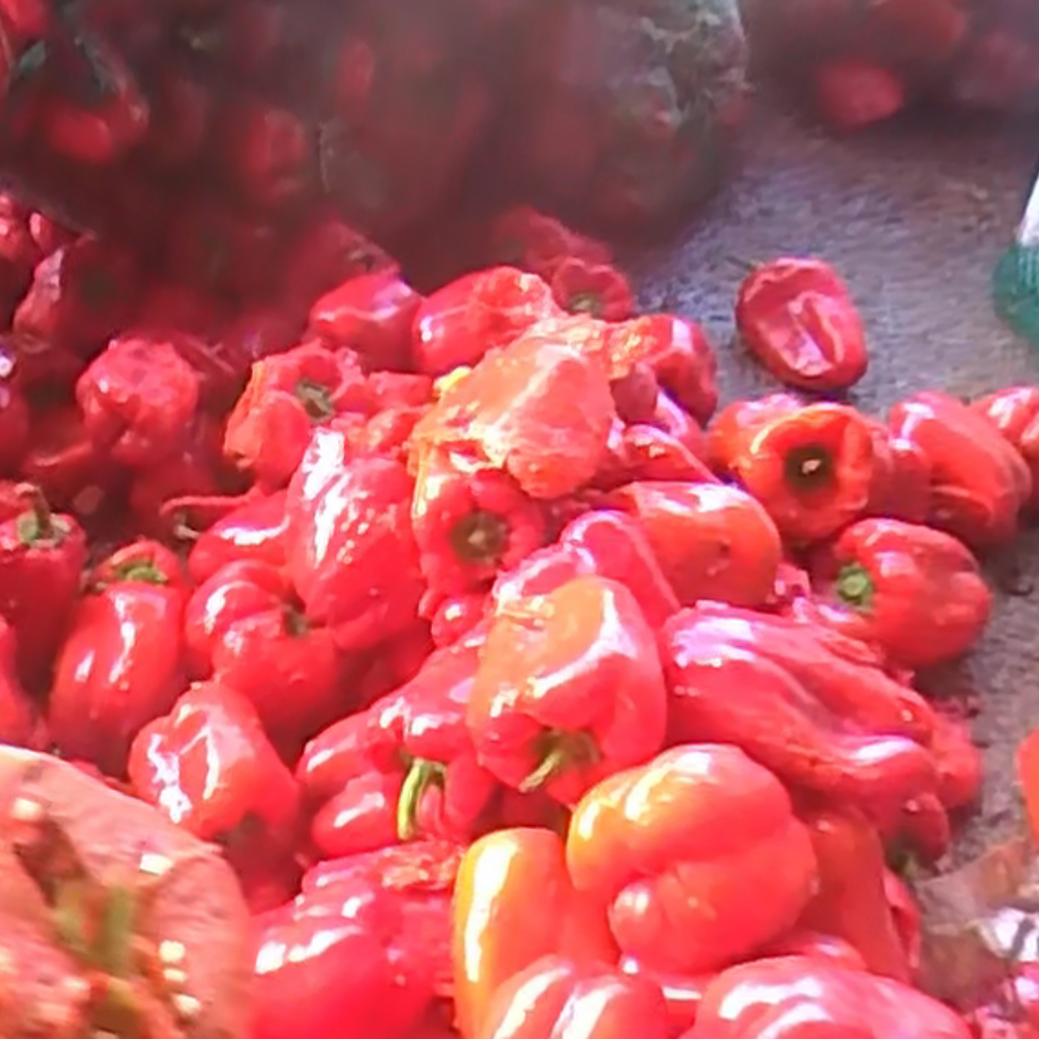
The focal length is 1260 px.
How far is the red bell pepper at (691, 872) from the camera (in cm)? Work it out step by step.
Endpoints: (580, 893), (784, 786)
True span ≈ 9.9 cm
Span in the image = sqrt((784 - 580)^2 + (893 - 786)^2) = 230 px
Depth = focal length * true span / span in the image = 1260 * 9.9 / 230 = 54.2 cm
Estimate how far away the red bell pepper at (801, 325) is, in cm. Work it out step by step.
Endpoints: (804, 257), (805, 391)
True span ≈ 12.0 cm
Span in the image = sqrt((805 - 804)^2 + (391 - 257)^2) = 134 px
Depth = focal length * true span / span in the image = 1260 * 12.0 / 134 = 112.8 cm
